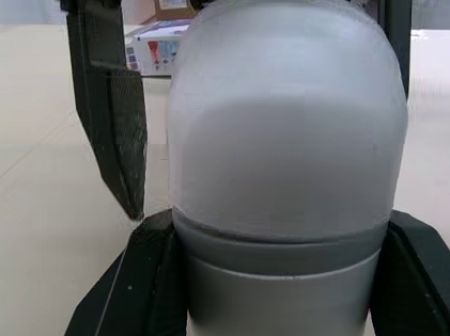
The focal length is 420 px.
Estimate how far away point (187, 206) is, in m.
0.072
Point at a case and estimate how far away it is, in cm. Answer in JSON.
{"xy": [284, 153], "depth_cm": 6.3}
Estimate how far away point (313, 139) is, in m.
0.063
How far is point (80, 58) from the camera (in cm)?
11.5
